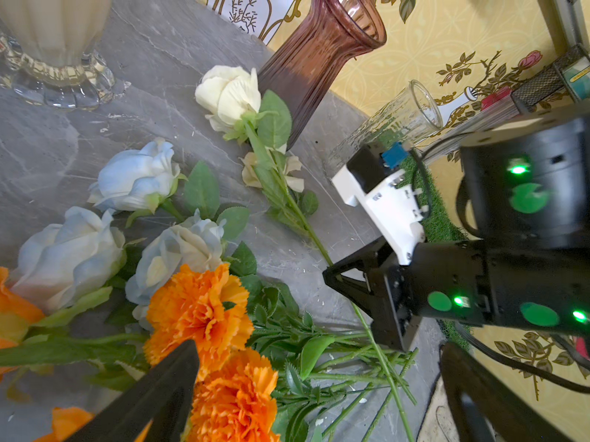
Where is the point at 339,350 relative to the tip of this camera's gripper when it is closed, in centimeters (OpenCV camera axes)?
(5.4, 11.9, 24.4)

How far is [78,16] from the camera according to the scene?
201mm

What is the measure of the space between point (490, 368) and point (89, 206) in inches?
32.52

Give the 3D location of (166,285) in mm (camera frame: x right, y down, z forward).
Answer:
(-86, 41, 177)

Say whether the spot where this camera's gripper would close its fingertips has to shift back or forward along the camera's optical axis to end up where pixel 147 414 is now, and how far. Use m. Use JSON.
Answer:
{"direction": "back", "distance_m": 0.021}

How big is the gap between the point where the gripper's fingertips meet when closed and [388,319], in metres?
0.103

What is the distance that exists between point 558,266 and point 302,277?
0.902 ft

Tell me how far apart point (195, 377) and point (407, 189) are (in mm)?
179

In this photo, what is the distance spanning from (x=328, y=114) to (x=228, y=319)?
49.2cm

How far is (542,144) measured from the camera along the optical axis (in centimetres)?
10.4

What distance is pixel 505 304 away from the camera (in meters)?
0.140

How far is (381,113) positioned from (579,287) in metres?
0.311

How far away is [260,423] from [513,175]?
184mm

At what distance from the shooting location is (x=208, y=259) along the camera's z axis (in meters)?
0.198

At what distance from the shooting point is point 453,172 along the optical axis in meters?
0.749

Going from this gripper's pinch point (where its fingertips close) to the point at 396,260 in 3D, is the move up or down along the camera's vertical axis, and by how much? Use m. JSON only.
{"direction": "up", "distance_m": 0.019}

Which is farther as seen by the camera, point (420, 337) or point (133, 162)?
point (420, 337)

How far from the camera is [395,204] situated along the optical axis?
188 millimetres

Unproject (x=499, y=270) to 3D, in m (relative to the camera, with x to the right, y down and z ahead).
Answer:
(0.125, 0.028, 0.141)

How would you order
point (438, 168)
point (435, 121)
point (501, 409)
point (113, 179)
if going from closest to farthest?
point (501, 409) < point (113, 179) < point (435, 121) < point (438, 168)

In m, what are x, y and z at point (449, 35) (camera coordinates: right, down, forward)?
(0.336, -0.377, 0.498)

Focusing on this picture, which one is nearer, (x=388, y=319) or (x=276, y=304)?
(x=388, y=319)

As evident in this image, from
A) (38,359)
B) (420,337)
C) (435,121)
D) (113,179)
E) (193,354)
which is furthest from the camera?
(420,337)

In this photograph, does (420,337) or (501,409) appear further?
(420,337)

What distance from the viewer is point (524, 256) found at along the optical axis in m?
0.136

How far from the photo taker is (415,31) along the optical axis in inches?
19.37

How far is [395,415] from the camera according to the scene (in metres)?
0.367
